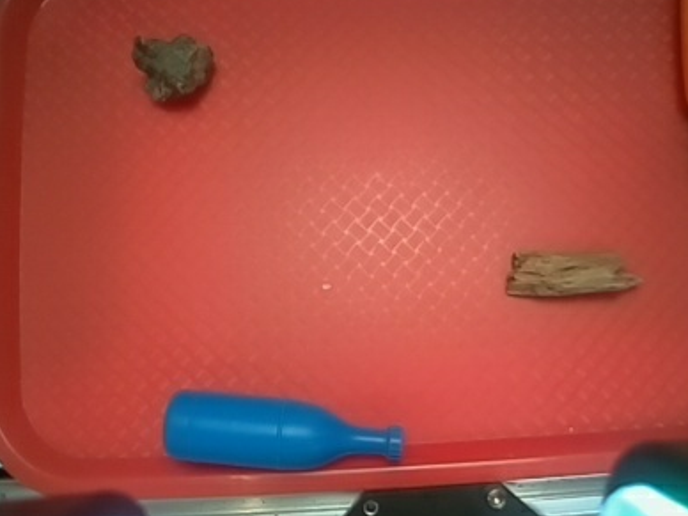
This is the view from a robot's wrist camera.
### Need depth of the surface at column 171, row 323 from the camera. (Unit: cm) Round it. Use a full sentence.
The estimated depth of the surface at column 171, row 323 from the camera is 30cm.

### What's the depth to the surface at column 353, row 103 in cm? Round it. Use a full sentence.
The distance between the lens and the surface at column 353, row 103 is 31cm.

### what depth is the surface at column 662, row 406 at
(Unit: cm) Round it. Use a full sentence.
In this image, the depth of the surface at column 662, row 406 is roughly 28cm.

